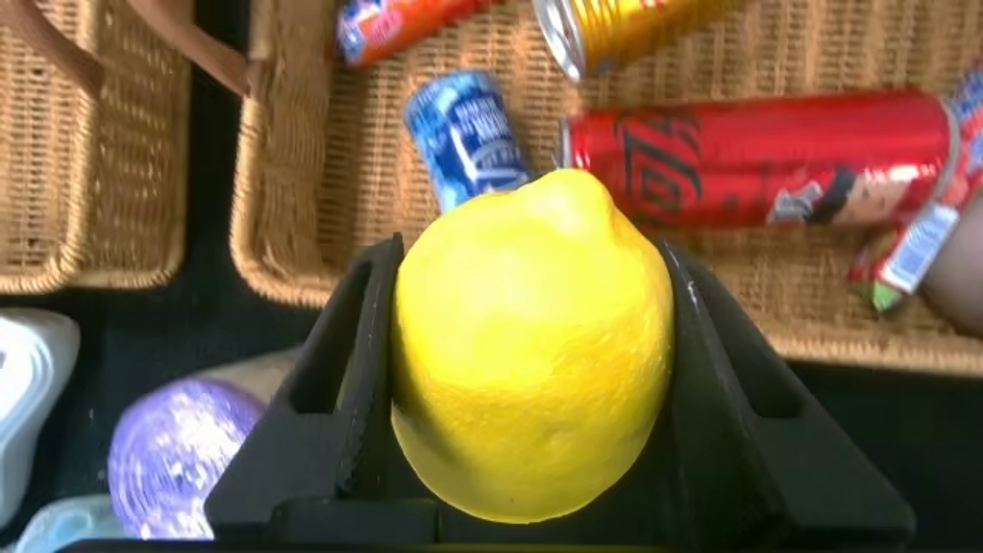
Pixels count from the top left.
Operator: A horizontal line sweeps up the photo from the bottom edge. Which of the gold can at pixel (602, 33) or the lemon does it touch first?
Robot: the lemon
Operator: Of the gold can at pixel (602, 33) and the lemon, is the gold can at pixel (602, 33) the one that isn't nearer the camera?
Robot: yes
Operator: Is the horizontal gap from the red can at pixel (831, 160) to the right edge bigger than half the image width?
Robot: no
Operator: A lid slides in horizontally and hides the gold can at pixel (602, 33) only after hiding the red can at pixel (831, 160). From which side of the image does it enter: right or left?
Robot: right
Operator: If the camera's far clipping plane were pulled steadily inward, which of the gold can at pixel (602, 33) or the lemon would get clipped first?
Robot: the gold can
